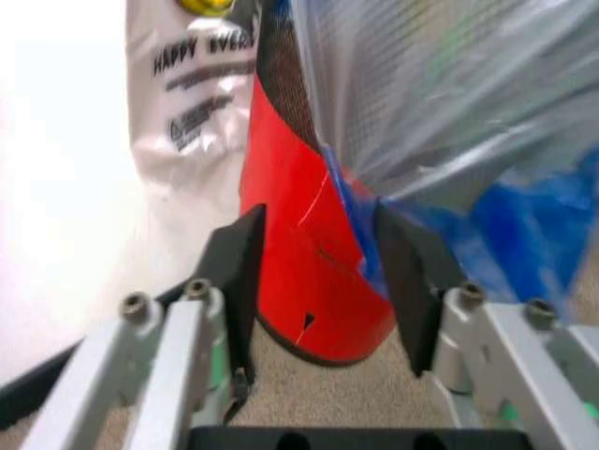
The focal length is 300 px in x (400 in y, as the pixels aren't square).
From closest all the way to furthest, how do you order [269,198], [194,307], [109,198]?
[194,307] → [269,198] → [109,198]

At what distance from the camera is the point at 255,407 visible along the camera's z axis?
41.7cm

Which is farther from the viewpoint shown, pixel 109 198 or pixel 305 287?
pixel 109 198

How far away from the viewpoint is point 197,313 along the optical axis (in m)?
0.078

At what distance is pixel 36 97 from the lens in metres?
0.322

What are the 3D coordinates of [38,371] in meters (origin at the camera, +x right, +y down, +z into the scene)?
(-0.357, 0.150, 0.412)

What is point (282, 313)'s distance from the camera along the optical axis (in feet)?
0.834

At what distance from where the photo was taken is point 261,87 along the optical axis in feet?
0.629

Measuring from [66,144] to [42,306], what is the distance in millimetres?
166

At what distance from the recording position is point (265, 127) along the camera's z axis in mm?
196

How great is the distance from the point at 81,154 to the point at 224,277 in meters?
0.366

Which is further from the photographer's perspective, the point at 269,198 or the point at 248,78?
the point at 248,78

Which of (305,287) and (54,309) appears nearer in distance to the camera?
(305,287)

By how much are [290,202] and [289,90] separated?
0.052 m

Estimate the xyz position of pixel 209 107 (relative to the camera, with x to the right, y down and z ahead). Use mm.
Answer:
(-126, -125, 427)

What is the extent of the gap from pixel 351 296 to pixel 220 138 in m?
0.306

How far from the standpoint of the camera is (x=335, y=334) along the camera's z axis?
0.247m

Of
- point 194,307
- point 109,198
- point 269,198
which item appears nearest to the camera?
point 194,307

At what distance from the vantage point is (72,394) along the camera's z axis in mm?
63

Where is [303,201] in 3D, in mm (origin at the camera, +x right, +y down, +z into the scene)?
(3, -12, 191)

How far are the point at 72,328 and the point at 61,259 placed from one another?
8.5 cm

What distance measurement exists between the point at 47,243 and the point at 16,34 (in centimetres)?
17.6

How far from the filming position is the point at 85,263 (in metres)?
0.403
